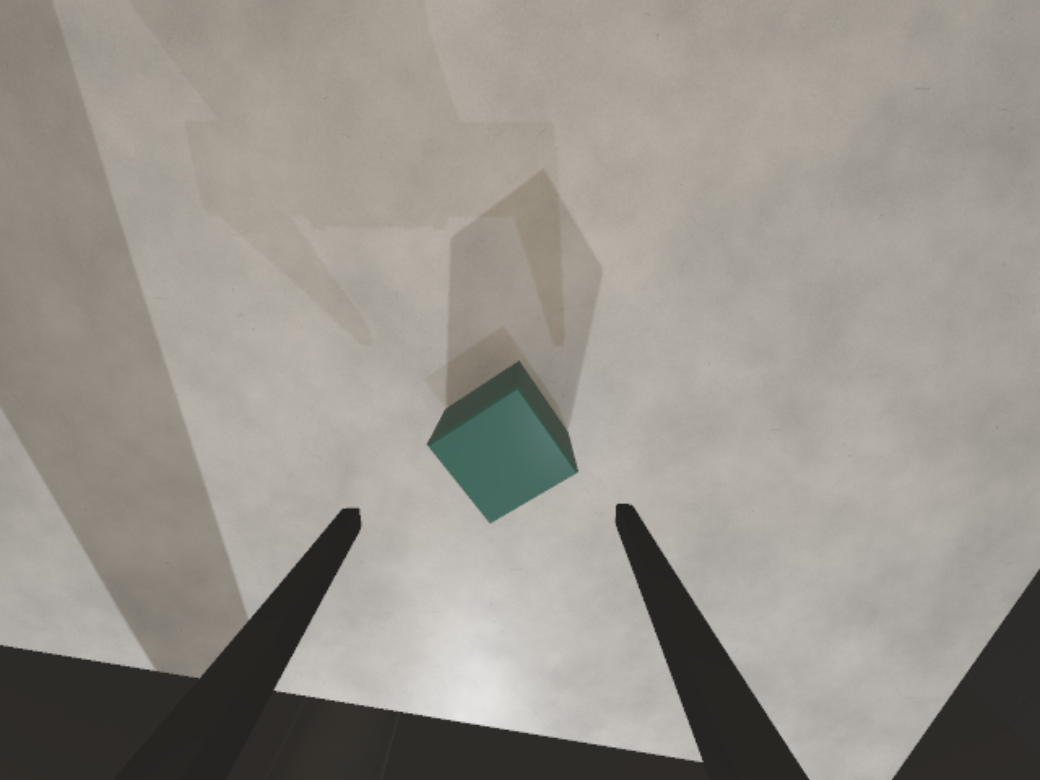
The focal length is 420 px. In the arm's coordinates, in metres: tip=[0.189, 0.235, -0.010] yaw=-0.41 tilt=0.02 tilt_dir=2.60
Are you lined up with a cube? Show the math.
Cube: pixel (504, 444)
Spot straight below the gripper: (498, 444)
Gap right in the picture: about 0.002 m
Gap up in the picture: about 0.000 m
Picture right, in the arm's axes = (cos(yaw), sin(yaw)) = (cos(-0.41), sin(-0.41)) = (0.917, -0.399)
Picture up, in the arm's axes = (-sin(yaw), cos(yaw)) = (0.399, 0.917)
Move = gap right * picture right + gap up * picture up = 0.002 * (0.917, -0.399) + 0.000 * (0.399, 0.917) = (0.002, -0.001) m
New position = tip + move = (0.189, 0.235) + (0.002, -0.001) = (0.191, 0.234) m
Length of the move = sqrt(0.002^2 + (-0.001)^2) = 0.002 m
Lined up (within 0.02 m)? 0.002 < 0.02, so yes
